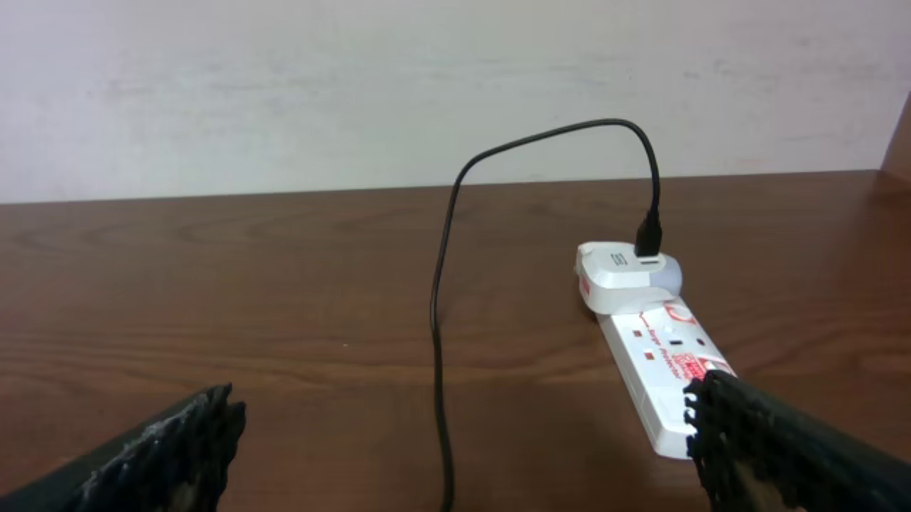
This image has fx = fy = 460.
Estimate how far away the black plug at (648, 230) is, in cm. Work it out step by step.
Real size ≈ 3.3 cm
Opposite edges: (648, 212), (648, 256)
Size in the image = 256 - 212 = 44 px
Depth = focal length · real size / size in the image = 460 · 3.3 / 44 = 34.5 cm
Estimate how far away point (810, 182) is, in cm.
58.1
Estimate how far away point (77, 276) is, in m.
0.466
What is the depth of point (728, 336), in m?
0.349
